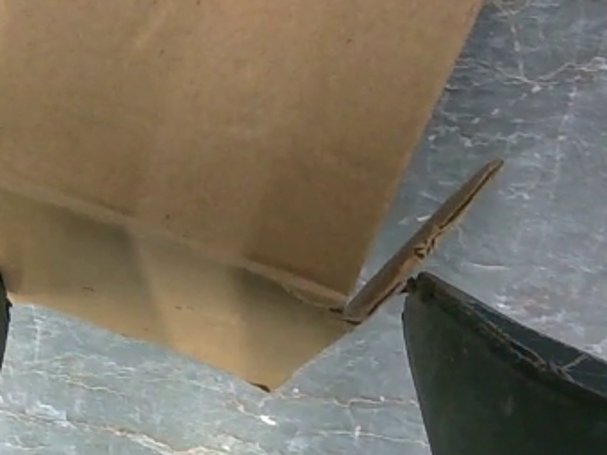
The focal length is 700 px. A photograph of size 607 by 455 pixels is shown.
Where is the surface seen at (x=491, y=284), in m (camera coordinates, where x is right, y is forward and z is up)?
(0.050, 0.197, -0.015)

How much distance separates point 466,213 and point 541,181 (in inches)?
0.78

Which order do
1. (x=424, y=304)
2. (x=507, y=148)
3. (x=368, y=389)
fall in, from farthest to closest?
(x=368, y=389) → (x=507, y=148) → (x=424, y=304)

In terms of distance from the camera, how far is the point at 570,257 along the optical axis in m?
0.195

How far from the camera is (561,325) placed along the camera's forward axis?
20.3 centimetres

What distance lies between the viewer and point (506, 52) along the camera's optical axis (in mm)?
173

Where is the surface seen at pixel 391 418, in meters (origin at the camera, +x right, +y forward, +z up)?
(0.026, 0.215, -0.057)

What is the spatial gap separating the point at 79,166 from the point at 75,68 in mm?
14

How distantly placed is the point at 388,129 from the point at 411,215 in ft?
0.314

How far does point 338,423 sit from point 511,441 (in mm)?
118

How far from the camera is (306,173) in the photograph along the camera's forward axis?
0.098 m

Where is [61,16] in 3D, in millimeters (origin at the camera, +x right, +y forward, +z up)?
(-33, 92, 29)

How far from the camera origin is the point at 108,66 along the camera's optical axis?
3.70 inches

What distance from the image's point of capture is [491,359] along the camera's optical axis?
0.108 m

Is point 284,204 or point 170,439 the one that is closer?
point 284,204

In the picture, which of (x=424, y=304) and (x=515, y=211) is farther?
(x=515, y=211)

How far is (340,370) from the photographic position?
0.208 m

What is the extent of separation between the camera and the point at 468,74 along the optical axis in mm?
175

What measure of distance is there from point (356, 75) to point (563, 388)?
0.156 ft

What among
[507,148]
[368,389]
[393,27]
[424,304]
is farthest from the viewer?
[368,389]

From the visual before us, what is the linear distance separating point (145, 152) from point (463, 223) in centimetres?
11.3

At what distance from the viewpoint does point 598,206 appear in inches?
7.44
